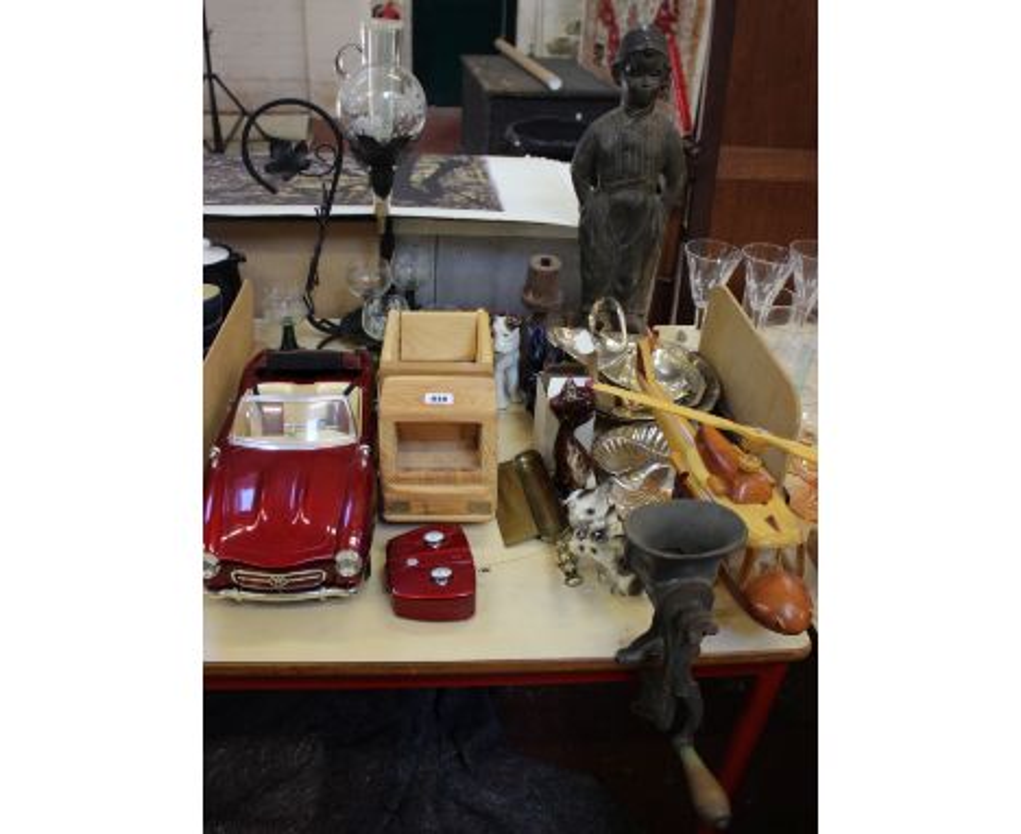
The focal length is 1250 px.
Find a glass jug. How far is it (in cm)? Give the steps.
Pixel: (378, 103)
Opposite edges: (376, 20), (382, 199)
Apparent span = sqrt((382 - 376)^2 + (199 - 20)^2) = 179 px
Actual span ≈ 29.1 cm
Distance from the camera = focal length * actual span / apparent span = 1250 * 29.1 / 179 = 203.2 cm
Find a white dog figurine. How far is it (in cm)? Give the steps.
Pixel: (601, 538)
Opposite edges: (579, 490), (625, 594)
Apparent span = sqrt((625 - 579)^2 + (594 - 490)^2) = 114 px
Actual span ≈ 14.8 cm
Distance from the camera = focal length * actual span / apparent span = 1250 * 14.8 / 114 = 162.3 cm
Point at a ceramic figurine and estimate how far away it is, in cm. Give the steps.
Pixel: (629, 180)
Opposite edges: (629, 324), (646, 27)
Apparent span = sqrt((646 - 629)^2 + (324 - 27)^2) = 297 px
Actual span ≈ 47.0 cm
Distance from the camera = focal length * actual span / apparent span = 1250 * 47.0 / 297 = 197.8 cm
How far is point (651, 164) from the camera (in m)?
1.95
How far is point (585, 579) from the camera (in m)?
1.66
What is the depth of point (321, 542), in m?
1.57
